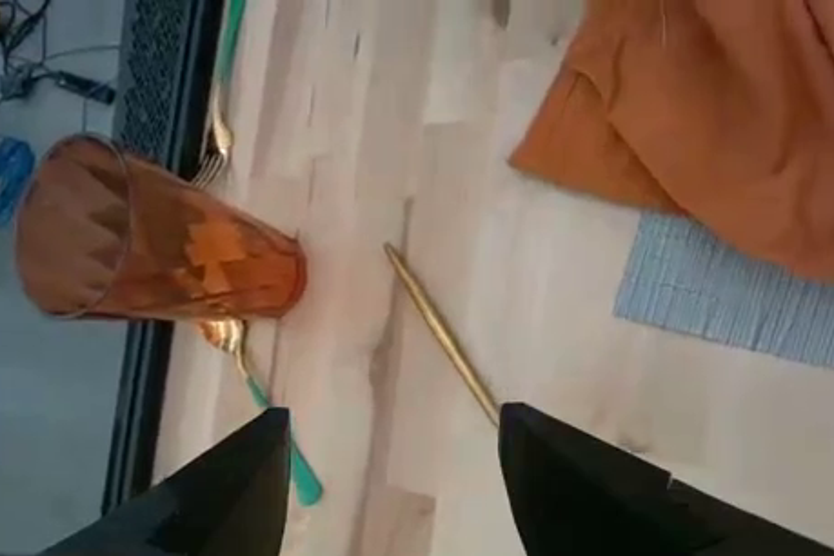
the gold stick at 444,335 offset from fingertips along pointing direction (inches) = 8.8
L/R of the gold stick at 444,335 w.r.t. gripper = right
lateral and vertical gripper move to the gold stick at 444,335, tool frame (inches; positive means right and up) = (1.8, -2.4)
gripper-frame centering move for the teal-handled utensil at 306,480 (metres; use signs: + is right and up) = (-0.036, -0.167)
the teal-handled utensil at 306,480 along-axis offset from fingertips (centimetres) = 23.2
